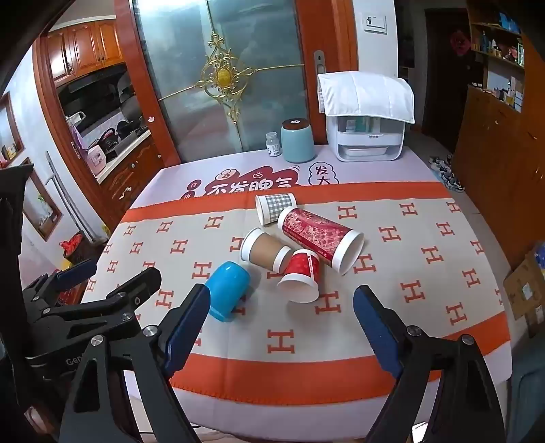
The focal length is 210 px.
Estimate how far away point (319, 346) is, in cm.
31.7
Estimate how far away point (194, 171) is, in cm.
79.4
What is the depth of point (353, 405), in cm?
23.6
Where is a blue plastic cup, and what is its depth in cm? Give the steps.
Location: (227, 290)
Edge pixels: (207, 279), (240, 299)
Apparent size = sqrt((240 - 207)**2 + (299 - 279)**2) = 39 px
True size ~ 7.2 cm
Distance from the camera = focal length * true size / apparent size = 210 * 7.2 / 39 = 38.8 cm
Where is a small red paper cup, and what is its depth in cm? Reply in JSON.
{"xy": [301, 276], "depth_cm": 33.8}
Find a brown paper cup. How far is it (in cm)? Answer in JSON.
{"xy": [266, 252], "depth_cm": 39.7}
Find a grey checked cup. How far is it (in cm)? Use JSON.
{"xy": [274, 206], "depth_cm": 48.0}
